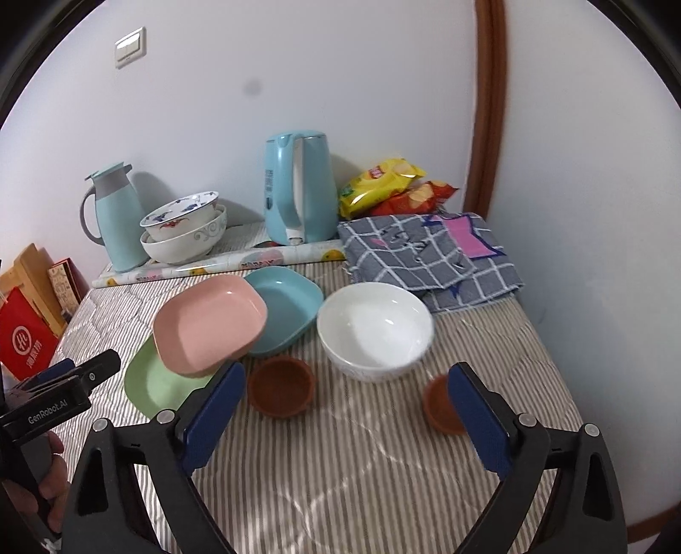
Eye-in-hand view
Is the camera more than 0.7 meters away from the spot at pixel x=364, y=351?

no

Of the spot at pixel x=138, y=302 and the spot at pixel x=224, y=322, is the latter farther from the camera?

no

Tell me how far it is between the spot at pixel x=493, y=413 and the spot at pixel x=138, y=302. Roughly is fine.

0.54 meters

What depth would a depth sensor at the camera report for the spot at pixel x=190, y=137? Roughly is fine.

0.43 meters

Of the spot at pixel x=493, y=413 and the spot at pixel x=164, y=336, which has the smaller depth?

the spot at pixel x=493, y=413

Could you estimate how far the spot at pixel x=416, y=489 is from the camera? Roughly is fine.

0.19 meters

distance the spot at pixel x=190, y=137 and the spot at pixel x=416, y=489
Roughly is fine.

0.71 meters

How far apart are the spot at pixel x=364, y=351 and the spot at pixel x=164, y=336 in real space, point to point? Roughly is fine.

0.25 meters

